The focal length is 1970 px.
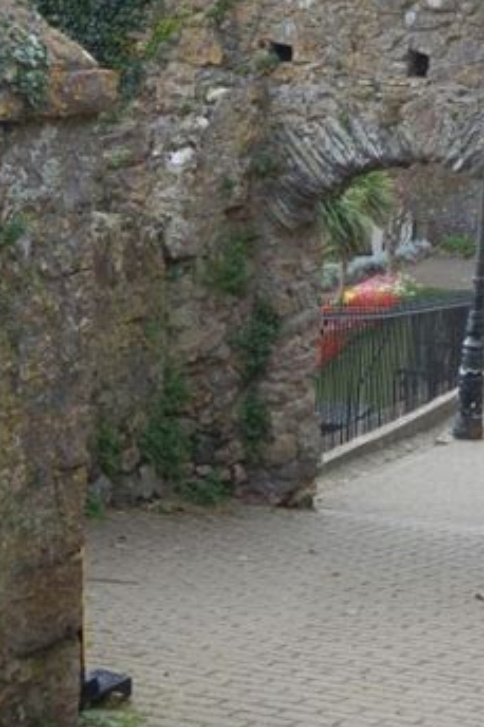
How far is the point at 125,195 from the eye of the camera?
1377 cm

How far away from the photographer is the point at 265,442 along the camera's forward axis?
14.2 m

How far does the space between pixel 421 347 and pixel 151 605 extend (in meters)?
10.8

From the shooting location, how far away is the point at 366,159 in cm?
1330

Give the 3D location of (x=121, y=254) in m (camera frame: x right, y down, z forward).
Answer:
(-0.80, -0.72, 13.09)

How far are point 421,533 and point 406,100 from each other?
3107 mm

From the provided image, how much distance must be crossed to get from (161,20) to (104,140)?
0.94 m

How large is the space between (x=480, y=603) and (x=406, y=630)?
107 centimetres

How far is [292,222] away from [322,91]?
100cm

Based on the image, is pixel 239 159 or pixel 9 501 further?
pixel 239 159

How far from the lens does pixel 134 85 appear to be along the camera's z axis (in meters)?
13.8

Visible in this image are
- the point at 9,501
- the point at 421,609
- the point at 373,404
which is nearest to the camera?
the point at 9,501

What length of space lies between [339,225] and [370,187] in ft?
8.61

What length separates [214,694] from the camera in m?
8.99

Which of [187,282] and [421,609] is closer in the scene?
[421,609]

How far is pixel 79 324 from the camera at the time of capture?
791cm

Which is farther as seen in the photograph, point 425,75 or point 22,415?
point 425,75

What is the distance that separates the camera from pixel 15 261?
24.6 ft

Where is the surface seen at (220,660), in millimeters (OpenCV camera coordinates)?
(-99, 1437, 9724)

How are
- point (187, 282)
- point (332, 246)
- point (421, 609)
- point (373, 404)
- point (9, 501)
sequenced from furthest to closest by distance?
point (332, 246) > point (373, 404) > point (187, 282) > point (421, 609) > point (9, 501)

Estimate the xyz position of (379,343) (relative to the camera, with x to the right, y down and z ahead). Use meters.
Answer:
(1.39, -0.20, 19.91)

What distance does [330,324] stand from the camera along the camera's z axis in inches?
771

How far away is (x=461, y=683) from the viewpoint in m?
9.57
